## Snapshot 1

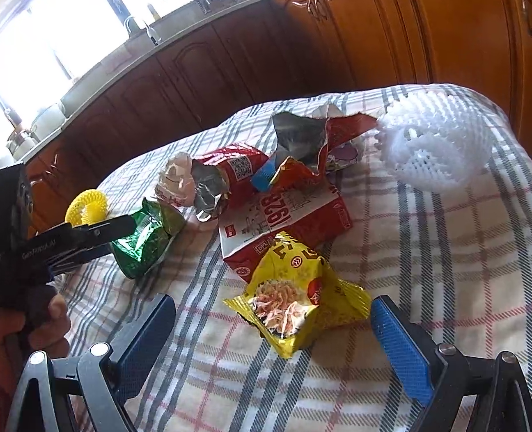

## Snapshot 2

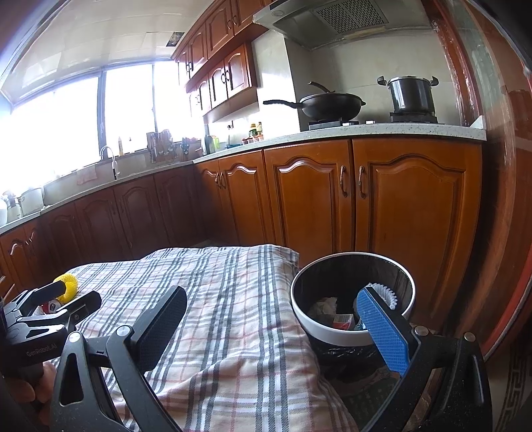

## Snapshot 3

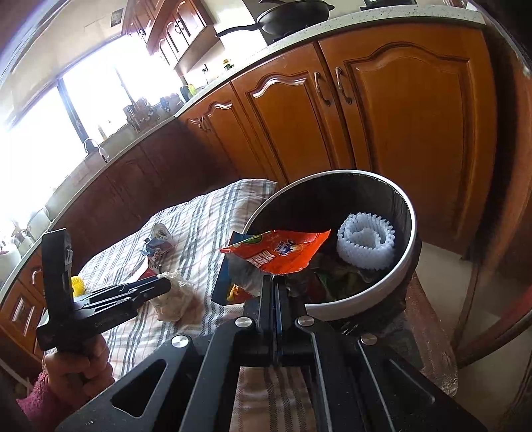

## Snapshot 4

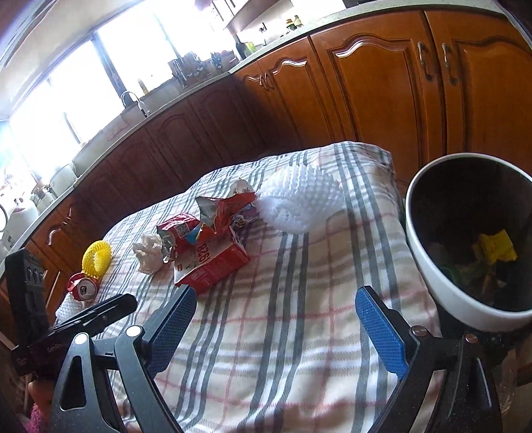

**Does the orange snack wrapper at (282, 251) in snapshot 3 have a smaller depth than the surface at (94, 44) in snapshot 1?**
Yes.

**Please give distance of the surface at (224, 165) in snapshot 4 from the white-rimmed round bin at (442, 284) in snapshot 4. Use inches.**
Approximately 62.4 inches.

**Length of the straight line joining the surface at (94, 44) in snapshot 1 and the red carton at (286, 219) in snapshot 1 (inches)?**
Approximately 87.8 inches.

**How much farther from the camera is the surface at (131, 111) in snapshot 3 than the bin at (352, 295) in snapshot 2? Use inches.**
37.4 inches.

